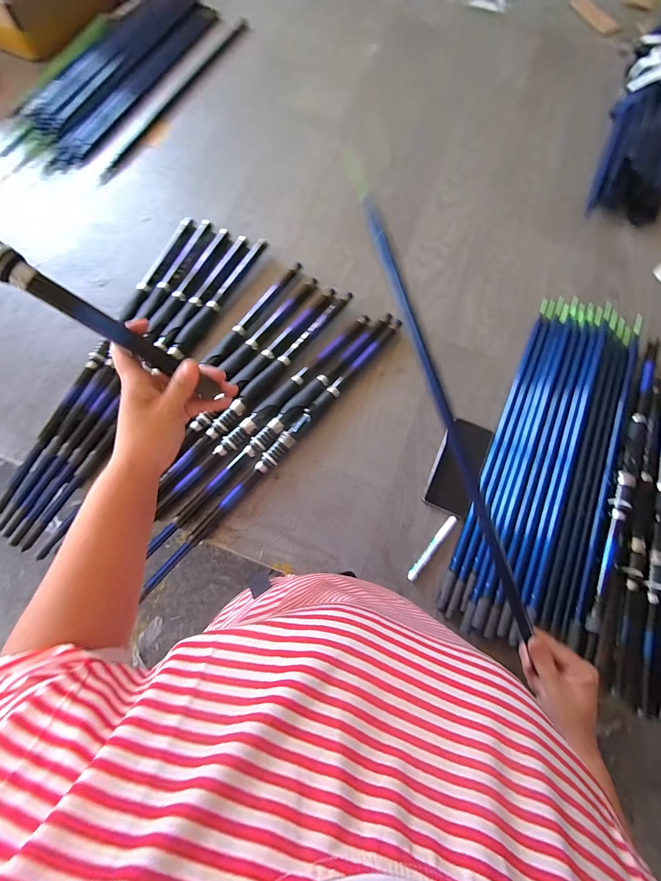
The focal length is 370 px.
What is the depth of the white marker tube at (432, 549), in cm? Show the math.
Edge pixels: (455, 516), (408, 580)
True size across the line of sight ≈ 12.6 cm
Size in pixels = √((455 - 408)² + (580 - 516)²) = 79 px
Depth = focal length × true size / size in pixels = 370 × 12.6 / 79 = 59.0 cm
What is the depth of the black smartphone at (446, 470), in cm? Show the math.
Edge pixels: (472, 423), (442, 510)
True size across the line of sight ≈ 15.6 cm
Size in pixels = √((472 - 442)² + (510 - 423)²) = 92 px
Depth = focal length × true size / size in pixels = 370 × 15.6 / 92 = 62.7 cm
